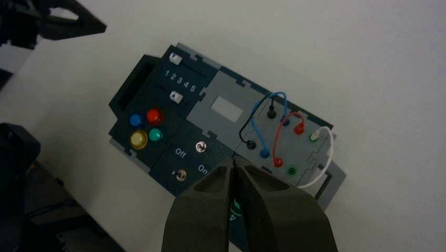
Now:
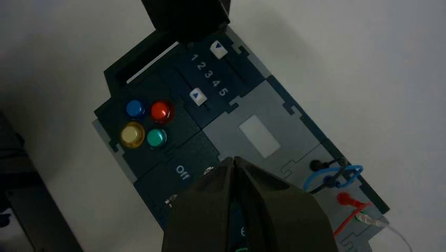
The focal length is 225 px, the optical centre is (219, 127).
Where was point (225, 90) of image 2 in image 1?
[193, 87]
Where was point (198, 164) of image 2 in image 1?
[190, 142]
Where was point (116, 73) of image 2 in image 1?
[118, 102]
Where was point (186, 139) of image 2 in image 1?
[177, 129]
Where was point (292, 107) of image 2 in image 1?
[242, 81]
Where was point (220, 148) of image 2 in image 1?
[202, 127]
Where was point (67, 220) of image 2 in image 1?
[109, 232]
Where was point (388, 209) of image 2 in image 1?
[332, 126]
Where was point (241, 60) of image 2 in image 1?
[198, 63]
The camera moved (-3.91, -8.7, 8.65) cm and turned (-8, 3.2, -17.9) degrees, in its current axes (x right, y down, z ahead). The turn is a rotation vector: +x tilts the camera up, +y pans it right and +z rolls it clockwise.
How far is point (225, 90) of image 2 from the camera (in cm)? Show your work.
In image 1: (193, 87)
Lens distortion: small
Corrected for the turn = (193, 87) rotated by (8, -3.2, 17.9) degrees = (198, 45)
Shift in y = 45 - 90 = -45 px
Pixels from centre = 45 - 127 = -82 px
Depth = (focal length * move down - pixels from centre * move ahead) / shift = (225 * (-8.7) - (-82) * 8.65) / (-45) = (-1957.5 - (-709.3)) / (-45) = -1248.2 / (-45) = 27.7 cm
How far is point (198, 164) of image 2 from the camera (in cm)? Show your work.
In image 1: (190, 142)
Lens distortion: small
Corrected for the turn = (190, 142) rotated by (8, -3.2, 17.9) degrees = (179, 99)
Shift in y = 99 - 164 = -65 px
Pixels from centre = 99 - 127 = -28 px
Depth = (focal length * move down - pixels from centre * move ahead) / shift = (225 * (-8.7) - (-28) * 8.65) / (-65) = (-1957.5 - (-242.2)) / (-65) = -1715.3 / (-65) = 26.4 cm
